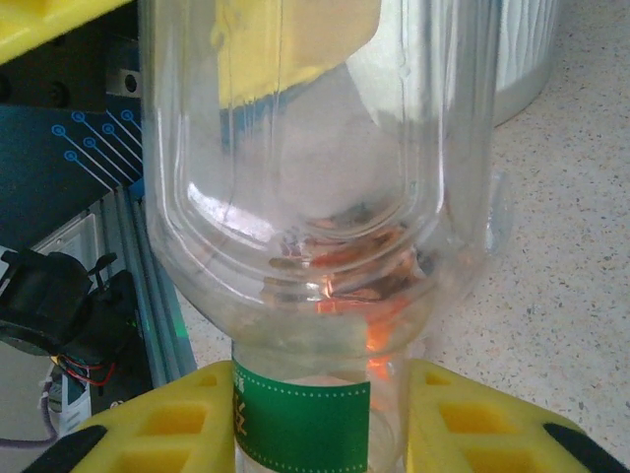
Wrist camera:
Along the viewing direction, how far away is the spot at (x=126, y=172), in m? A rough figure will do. 0.66 meters.
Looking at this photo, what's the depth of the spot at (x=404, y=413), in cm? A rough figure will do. 7 centimeters.
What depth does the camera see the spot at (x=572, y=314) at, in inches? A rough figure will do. 11 inches.
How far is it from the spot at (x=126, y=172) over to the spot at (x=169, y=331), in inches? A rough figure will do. 14 inches.
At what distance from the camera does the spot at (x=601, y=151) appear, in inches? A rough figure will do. 14 inches.
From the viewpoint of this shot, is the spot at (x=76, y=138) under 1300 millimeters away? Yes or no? Yes.
